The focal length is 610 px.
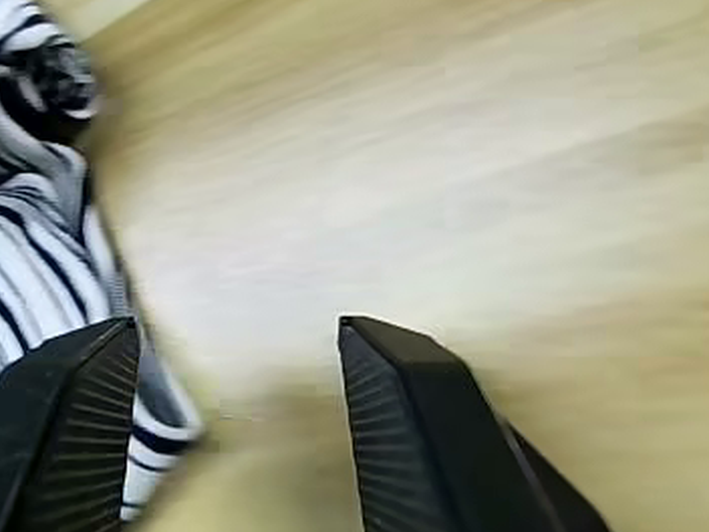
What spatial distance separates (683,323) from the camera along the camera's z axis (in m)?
0.096

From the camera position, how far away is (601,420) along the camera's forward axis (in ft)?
0.318

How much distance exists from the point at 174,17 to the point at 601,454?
0.400 ft

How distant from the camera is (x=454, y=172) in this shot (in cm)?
11.1

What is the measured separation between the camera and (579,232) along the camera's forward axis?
0.102m

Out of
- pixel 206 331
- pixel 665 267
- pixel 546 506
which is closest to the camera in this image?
pixel 546 506

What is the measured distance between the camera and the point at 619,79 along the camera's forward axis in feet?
0.342

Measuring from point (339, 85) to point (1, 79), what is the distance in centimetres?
7.9

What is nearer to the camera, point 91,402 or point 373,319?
point 91,402

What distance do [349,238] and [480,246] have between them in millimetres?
24

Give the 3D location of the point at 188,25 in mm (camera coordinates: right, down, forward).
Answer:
(-38, -54, 137)

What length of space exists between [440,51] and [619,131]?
0.033m

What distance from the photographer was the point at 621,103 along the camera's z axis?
103 millimetres

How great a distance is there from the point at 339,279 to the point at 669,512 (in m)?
0.061

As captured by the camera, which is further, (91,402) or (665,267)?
(665,267)

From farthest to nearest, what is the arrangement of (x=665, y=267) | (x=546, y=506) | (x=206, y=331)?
(x=206, y=331) → (x=665, y=267) → (x=546, y=506)

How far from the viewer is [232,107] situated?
0.427 ft

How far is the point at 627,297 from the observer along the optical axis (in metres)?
0.098

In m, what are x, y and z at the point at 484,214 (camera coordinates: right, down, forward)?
(0.021, -0.008, 0.108)

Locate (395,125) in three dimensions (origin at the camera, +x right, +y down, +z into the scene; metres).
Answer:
(0.007, -0.026, 0.116)

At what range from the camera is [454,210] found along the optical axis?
110mm

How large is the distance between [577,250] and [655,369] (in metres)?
0.020

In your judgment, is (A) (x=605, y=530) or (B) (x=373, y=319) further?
(B) (x=373, y=319)
